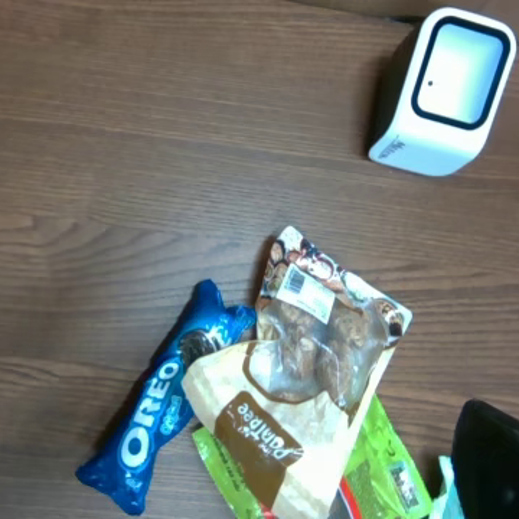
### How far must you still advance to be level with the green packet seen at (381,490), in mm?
approximately 205 millimeters

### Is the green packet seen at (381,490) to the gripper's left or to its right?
right

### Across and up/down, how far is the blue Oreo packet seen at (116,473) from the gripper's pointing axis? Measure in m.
0.064 meters left / 0.233 meters down

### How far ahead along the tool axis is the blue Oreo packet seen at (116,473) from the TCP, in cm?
approximately 18.0 centimeters

